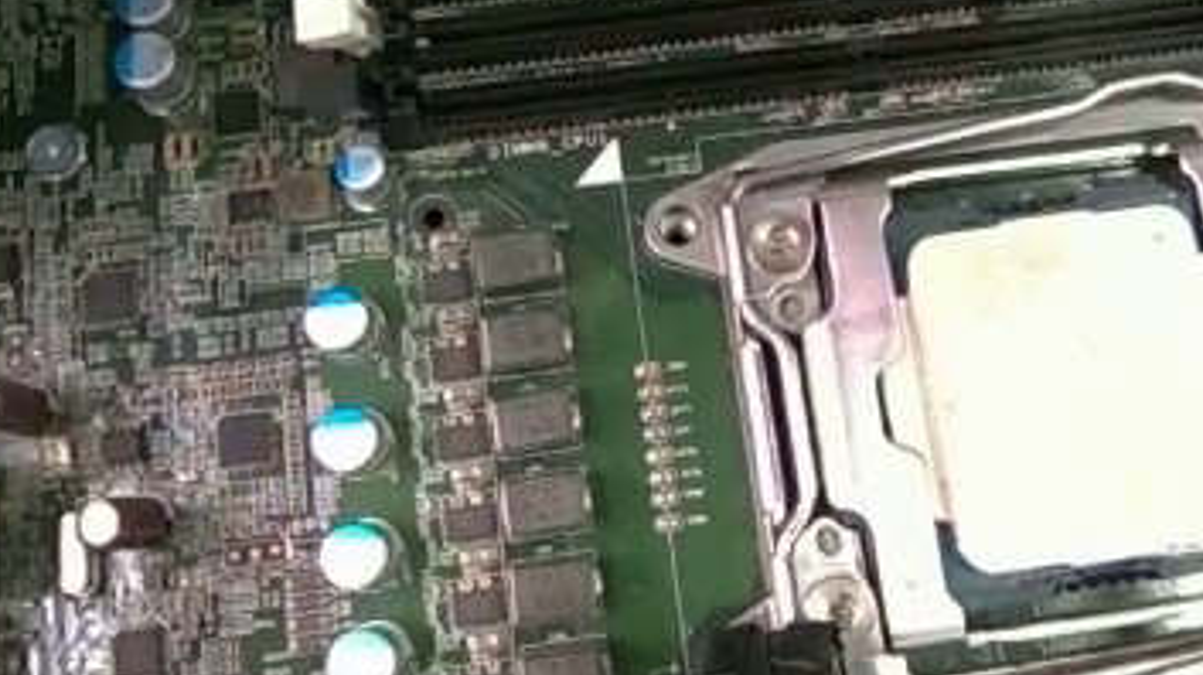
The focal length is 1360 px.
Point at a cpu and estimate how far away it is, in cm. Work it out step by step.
Pixel: (1082, 376)
Opposite edges: (1067, 213), (1117, 557)
Apparent size = √((1117 − 1067)² + (557 − 213)²) = 348 px
Real size ≈ 4.4 cm
Depth = focal length × real size ÷ apparent size = 1360 × 4.4 ÷ 348 = 17.2 cm
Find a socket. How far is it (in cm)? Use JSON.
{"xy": [788, 315], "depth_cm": 17.7}
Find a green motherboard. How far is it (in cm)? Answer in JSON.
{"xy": [42, 5], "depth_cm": 18.9}
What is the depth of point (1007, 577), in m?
0.168
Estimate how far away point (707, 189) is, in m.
0.184
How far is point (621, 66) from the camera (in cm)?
18.7
